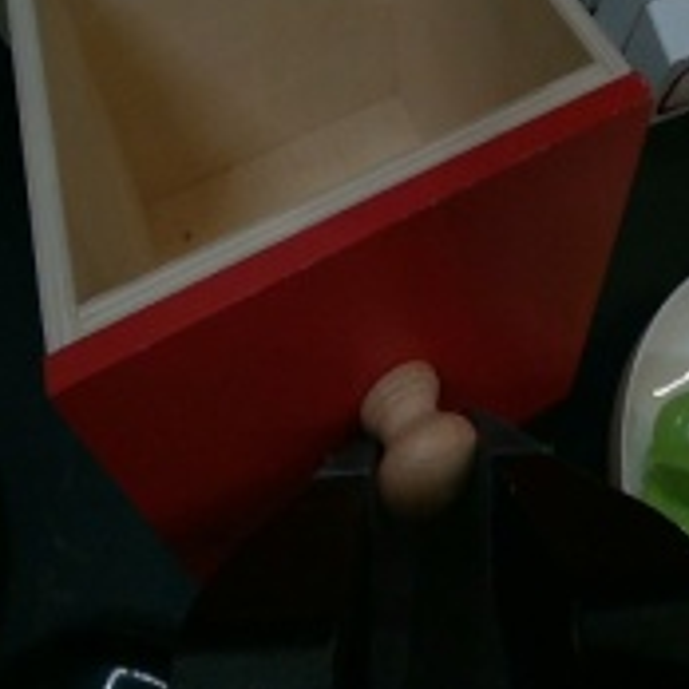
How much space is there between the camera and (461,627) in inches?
8.03

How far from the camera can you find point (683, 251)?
23.0cm

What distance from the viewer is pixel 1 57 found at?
0.256 metres

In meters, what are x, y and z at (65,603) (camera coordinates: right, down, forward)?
(-0.091, 0.064, 0.212)

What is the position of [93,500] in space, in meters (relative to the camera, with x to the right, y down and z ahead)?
(-0.084, 0.040, 0.219)

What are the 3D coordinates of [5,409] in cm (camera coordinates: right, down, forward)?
(-11.6, 1.7, 22.6)

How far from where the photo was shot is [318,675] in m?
0.071

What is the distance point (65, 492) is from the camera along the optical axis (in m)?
0.220

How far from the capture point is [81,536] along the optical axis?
0.216m

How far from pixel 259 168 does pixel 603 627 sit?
0.622 feet

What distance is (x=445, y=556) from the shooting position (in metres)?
0.209

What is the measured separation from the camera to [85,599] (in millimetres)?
212

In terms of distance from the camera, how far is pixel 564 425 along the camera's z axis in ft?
0.710
